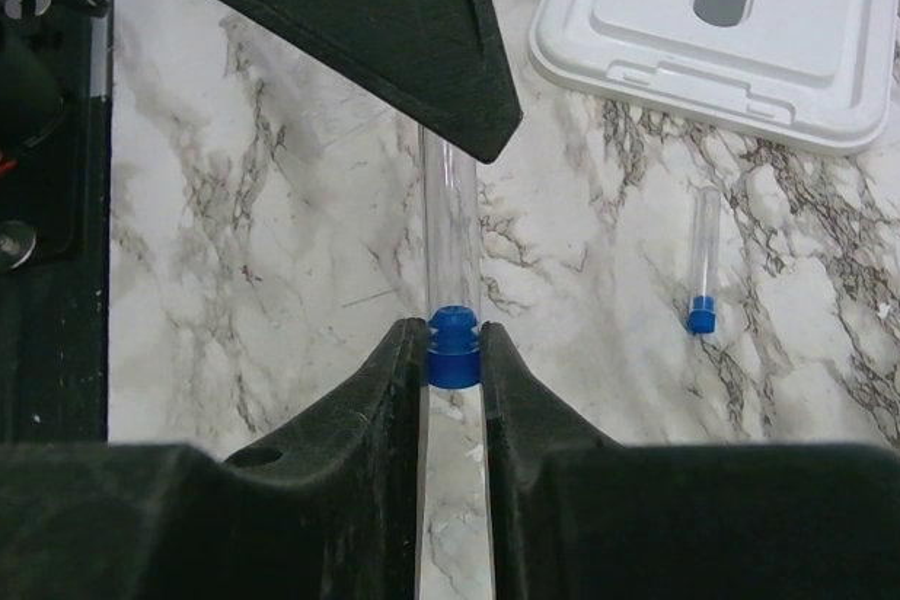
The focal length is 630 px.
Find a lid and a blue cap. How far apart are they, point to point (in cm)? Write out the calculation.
Lid: at (715, 16), depth ≈ 38.8 cm
Blue cap: at (453, 360), depth ≈ 13.7 cm
Offset across the image ≈ 22.9 cm
Depth offset = 38.8 - 13.7 = 25.1 cm
Total distance = sqrt(offset across the image^2 + depth offset^2) = sqrt(22.9^2 + 25.1^2) = 34.0 cm
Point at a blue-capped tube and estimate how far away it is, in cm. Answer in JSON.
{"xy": [702, 315], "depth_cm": 31.6}
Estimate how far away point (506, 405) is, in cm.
9.1
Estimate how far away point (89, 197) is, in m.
0.36
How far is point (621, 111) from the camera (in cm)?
37.9
